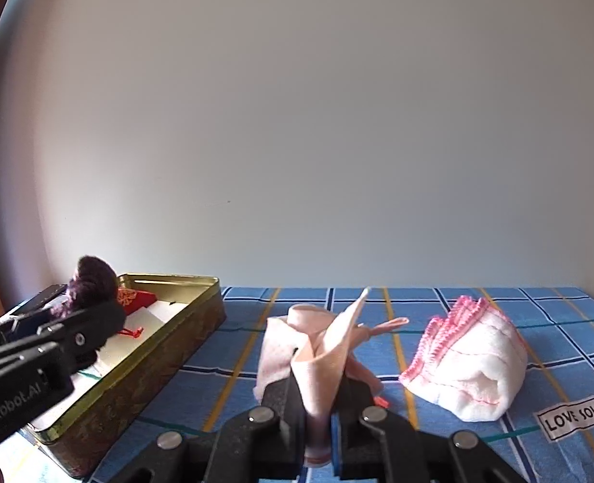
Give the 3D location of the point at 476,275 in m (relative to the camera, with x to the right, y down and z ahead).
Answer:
(0.275, 0.045, 0.392)

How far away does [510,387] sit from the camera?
0.152 meters

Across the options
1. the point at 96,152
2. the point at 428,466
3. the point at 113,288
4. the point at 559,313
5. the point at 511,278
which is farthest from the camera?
the point at 96,152

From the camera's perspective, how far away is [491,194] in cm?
36.1

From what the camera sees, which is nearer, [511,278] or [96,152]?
[511,278]

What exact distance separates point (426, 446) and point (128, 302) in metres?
0.299

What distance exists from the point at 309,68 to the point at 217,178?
0.207 m

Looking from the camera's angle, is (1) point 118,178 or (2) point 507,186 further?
(1) point 118,178

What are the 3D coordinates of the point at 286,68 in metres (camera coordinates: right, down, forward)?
(-0.018, -0.247, 0.367)

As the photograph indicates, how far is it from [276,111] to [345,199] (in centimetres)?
15.8

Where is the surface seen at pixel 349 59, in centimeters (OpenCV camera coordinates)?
(6.7, -25.7, 35.1)

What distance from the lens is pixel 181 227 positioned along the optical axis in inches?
17.81

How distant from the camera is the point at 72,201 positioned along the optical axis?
48.0 centimetres

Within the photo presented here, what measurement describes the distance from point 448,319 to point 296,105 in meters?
0.327

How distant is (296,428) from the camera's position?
71 mm

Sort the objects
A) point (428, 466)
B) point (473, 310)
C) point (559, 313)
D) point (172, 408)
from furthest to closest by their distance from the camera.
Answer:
point (559, 313) → point (473, 310) → point (172, 408) → point (428, 466)

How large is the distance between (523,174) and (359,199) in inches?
10.42

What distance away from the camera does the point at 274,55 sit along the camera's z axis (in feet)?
1.195

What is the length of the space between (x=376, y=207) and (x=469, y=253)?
15.9 centimetres

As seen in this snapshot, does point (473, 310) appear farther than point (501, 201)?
No

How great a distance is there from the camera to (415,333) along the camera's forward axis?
0.966ft

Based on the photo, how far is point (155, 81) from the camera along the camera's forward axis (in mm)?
398

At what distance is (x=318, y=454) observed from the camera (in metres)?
0.079
